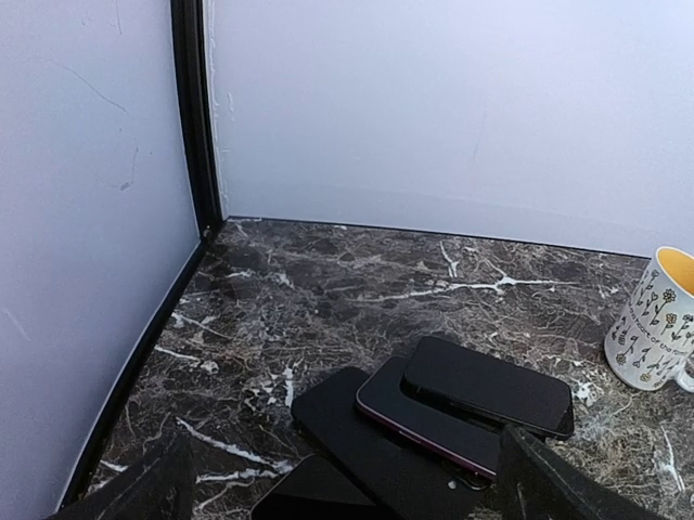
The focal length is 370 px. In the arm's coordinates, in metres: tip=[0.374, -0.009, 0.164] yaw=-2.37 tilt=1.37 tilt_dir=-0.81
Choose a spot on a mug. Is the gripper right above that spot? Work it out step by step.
Mug: pixel (648, 343)
Where the gripper would land: below the image
Gap right in the image: about 0.276 m
Gap up in the image: about 0.113 m
Image right, in the arm's axes = (cos(yaw), sin(yaw)) = (cos(-2.37), sin(-2.37)) = (-0.717, -0.697)
Image up, in the arm's axes = (-sin(yaw), cos(yaw)) = (0.697, -0.717)
Move = gap right * image right + gap up * image up = 0.276 * (-0.717, -0.697) + 0.113 * (0.697, -0.717) = (-0.119, -0.273) m
Goal = tip + move = (0.374, -0.009) + (-0.119, -0.273) = (0.255, -0.282) m
Distance to move = sqrt((-0.119)^2 + (-0.273)^2) = 0.298 m
Lined up (within 0.02 m)? 0.298 >= 0.02, so no
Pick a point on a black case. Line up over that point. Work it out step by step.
Black case: pixel (410, 482)
Where the gripper would land: below the image
Gap right in the image: about 0.050 m
Gap up in the image: about 0.044 m
Image right, in the arm's axes = (cos(yaw), sin(yaw)) = (cos(-2.37), sin(-2.37)) = (-0.717, -0.697)
Image up, in the arm's axes = (-sin(yaw), cos(yaw)) = (0.697, -0.717)
Move = gap right * image right + gap up * image up = 0.050 * (-0.717, -0.697) + 0.044 * (0.697, -0.717) = (-0.005, -0.066) m
Goal = tip + move = (0.374, -0.009) + (-0.005, -0.066) = (0.369, -0.075) m
Distance to move = sqrt((-0.005)^2 + (-0.066)^2) = 0.066 m
Lined up before moving (within 0.02 m)? 0.066 >= 0.02, so no
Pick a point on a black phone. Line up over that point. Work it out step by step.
Black phone: pixel (459, 379)
Where the gripper would land: below the image
Gap right in the image: about 0.097 m
Gap up in the image: about 0.126 m
Image right, in the arm's axes = (cos(yaw), sin(yaw)) = (cos(-2.37), sin(-2.37)) = (-0.717, -0.697)
Image up, in the arm's axes = (-sin(yaw), cos(yaw)) = (0.697, -0.717)
Move = gap right * image right + gap up * image up = 0.097 * (-0.717, -0.697) + 0.126 * (0.697, -0.717) = (0.018, -0.158) m
Goal = tip + move = (0.374, -0.009) + (0.018, -0.158) = (0.392, -0.167) m
Distance to move = sqrt(0.018^2 + (-0.158)^2) = 0.159 m
Lined up before moving (within 0.02 m)? 0.159 >= 0.02, so no
